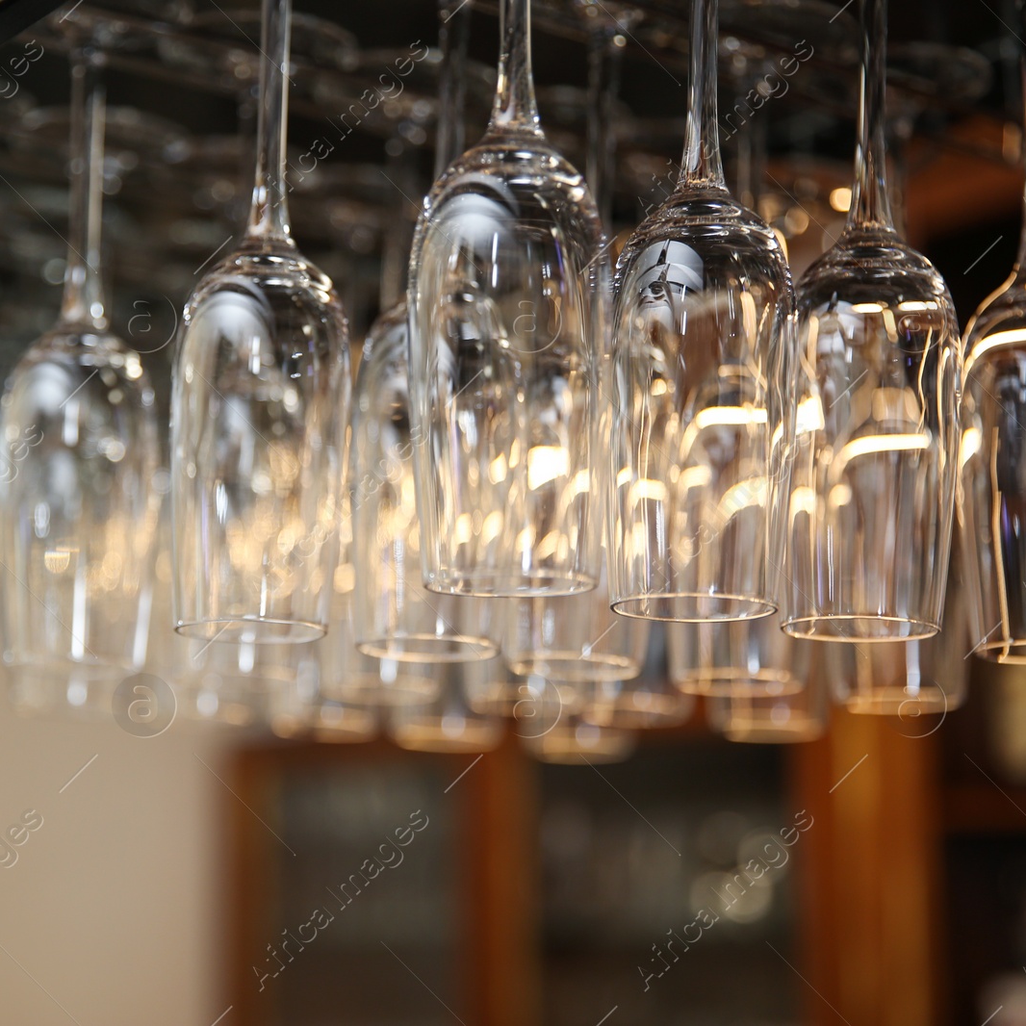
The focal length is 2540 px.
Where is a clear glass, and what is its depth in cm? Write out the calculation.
Location: (75, 470)
Edge pixels: (71, 705), (89, 54)
Apparent size = sqrt((89 - 71)^2 + (705 - 54)^2) = 651 px
True size: about 20.1 cm
Depth = focal length * true size / apparent size = 2540 * 20.1 / 651 = 78.4 cm
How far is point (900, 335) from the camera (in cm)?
63.9
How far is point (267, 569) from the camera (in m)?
0.672
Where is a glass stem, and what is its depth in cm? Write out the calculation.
Location: (85, 192)
Edge pixels: (85, 51), (85, 322)
Apparent size = 322 - 51 = 271 px
True size: about 8.7 cm
Depth = focal length * true size / apparent size = 2540 * 8.7 / 271 = 81.5 cm
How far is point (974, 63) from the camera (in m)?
0.848
